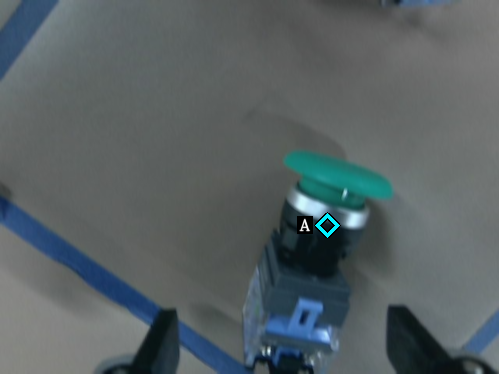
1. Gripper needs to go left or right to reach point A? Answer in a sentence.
For alignment with point A, the direction of travel is right.
